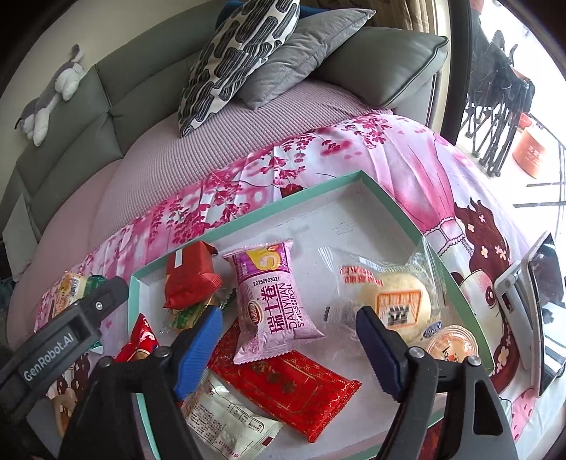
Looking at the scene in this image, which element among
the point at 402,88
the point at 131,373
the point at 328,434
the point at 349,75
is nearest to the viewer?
the point at 131,373

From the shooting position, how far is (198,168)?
34.4cm

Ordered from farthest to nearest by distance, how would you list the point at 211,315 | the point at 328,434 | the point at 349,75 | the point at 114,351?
the point at 349,75 > the point at 114,351 > the point at 328,434 > the point at 211,315

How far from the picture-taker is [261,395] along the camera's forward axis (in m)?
0.140

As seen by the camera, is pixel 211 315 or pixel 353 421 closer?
pixel 211 315

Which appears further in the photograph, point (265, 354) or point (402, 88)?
point (402, 88)

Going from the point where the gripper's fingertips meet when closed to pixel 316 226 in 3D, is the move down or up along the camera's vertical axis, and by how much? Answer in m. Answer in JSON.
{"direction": "up", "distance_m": 0.060}

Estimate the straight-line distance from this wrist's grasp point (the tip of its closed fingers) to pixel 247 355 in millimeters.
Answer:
48

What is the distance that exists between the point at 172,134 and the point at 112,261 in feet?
1.124

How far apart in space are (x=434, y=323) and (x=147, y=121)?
988mm

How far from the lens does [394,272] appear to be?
0.129 metres

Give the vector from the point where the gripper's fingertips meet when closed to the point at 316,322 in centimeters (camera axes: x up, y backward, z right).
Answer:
(-2.4, -4.3, 2.3)

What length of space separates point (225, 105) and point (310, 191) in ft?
1.290

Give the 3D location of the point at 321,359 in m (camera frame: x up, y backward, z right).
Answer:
(-0.087, -0.155, 0.027)

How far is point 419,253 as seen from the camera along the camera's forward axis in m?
0.138

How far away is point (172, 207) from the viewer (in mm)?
304

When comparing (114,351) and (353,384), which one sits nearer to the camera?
(353,384)

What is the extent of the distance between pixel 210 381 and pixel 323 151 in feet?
1.009

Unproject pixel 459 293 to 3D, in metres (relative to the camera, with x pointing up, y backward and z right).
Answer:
(-0.034, -0.127, 0.134)

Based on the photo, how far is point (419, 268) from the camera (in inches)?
5.09

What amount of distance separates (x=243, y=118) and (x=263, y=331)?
0.407 m

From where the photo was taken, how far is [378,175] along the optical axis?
239 mm

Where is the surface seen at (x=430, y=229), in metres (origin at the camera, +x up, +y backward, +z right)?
(0.020, -0.187, 0.147)

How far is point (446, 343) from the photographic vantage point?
4.15 inches

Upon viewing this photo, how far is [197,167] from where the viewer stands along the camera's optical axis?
0.346 meters

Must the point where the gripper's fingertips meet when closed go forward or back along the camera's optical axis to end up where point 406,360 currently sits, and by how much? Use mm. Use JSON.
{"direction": "back", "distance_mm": 65}

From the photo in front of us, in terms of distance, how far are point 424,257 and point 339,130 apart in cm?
25.1
